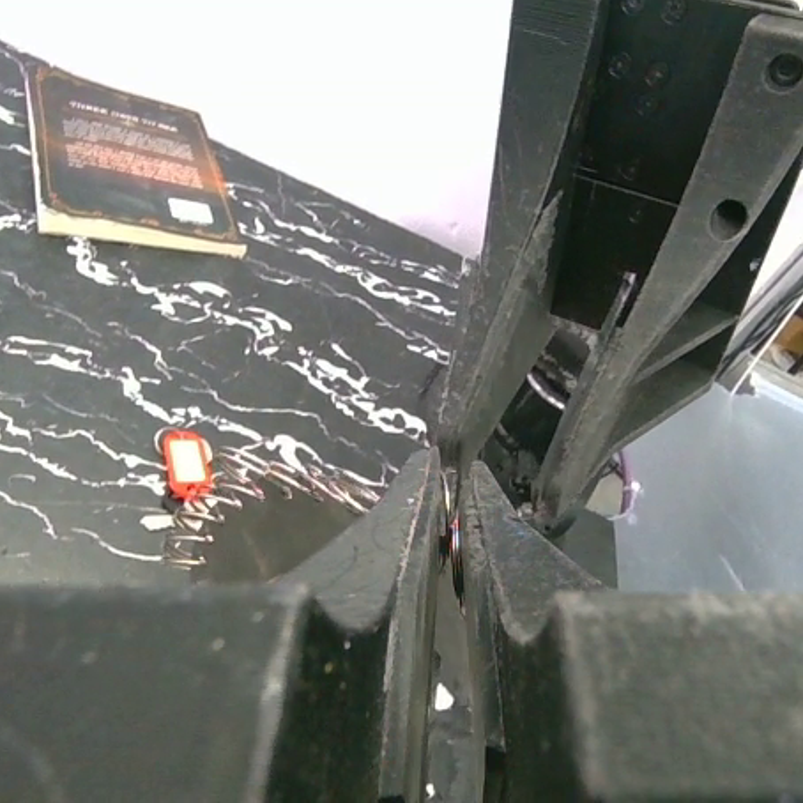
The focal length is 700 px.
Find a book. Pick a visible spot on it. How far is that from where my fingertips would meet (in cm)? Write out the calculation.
Where the fingertips would meet: pixel (445, 471), depth ≈ 14.9 cm
Book: pixel (126, 167), depth ≈ 54.5 cm
Ahead = object depth − fingertip depth = 54.5 − 14.9 = 39.6 cm
Right of the fingertips ≈ -25.8 cm
Down from the fingertips ≈ -19.0 cm
Total distance = √(ahead² + right² + down²) = √(39.6² + (-25.8)² + (-19.0)²) = 50.9 cm
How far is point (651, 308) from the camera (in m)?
0.16
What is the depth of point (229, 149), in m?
0.66
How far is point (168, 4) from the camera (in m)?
0.63
